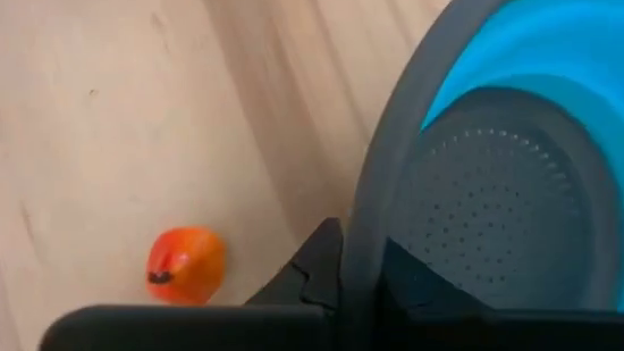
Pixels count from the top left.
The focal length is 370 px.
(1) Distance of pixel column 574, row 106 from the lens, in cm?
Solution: Around 14.7cm.
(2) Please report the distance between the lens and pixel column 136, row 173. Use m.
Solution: Around 0.156m.
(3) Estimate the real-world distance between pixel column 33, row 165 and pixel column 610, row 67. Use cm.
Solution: Around 22.9cm.
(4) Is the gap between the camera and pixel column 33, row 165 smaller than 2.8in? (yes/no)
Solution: No.
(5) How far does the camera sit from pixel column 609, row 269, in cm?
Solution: Around 15.6cm.
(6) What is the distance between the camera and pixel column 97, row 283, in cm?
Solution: Around 14.9cm.
